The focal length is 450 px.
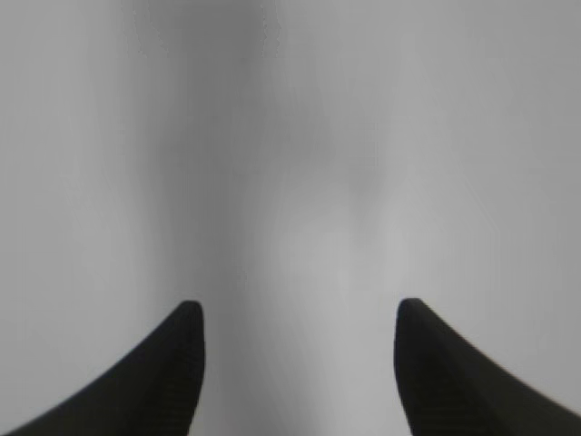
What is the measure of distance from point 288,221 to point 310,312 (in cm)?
5.4

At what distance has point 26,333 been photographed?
10.32 inches

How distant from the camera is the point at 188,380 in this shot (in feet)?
0.34

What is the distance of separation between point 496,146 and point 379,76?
7.2 centimetres

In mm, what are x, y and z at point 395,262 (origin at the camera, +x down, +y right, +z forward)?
(33, 58, 248)

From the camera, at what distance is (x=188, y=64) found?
9.39 inches

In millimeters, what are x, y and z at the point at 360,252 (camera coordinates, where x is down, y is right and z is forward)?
(28, 39, 248)

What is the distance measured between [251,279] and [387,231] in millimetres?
81

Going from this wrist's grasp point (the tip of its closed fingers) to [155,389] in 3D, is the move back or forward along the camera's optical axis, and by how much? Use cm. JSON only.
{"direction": "back", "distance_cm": 3.6}

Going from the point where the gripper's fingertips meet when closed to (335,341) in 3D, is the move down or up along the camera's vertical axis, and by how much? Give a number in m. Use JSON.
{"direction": "down", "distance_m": 0.044}

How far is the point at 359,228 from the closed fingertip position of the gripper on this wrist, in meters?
0.13

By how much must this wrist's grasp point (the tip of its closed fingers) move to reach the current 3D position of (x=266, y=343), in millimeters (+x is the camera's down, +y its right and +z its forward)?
(45, -17, 137)

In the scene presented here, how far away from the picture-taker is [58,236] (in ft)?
0.83

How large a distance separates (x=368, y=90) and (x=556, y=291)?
15.0 cm

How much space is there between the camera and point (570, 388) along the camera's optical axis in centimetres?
25.3

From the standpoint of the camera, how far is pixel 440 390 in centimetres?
8.9

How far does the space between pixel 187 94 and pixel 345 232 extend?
114 millimetres

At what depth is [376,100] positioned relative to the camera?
23.7 centimetres

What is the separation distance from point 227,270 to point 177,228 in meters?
0.04

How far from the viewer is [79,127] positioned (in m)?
0.25

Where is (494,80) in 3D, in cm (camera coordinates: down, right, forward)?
(-6.4, 10.5, 23.3)

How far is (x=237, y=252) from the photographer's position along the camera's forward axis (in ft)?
0.82
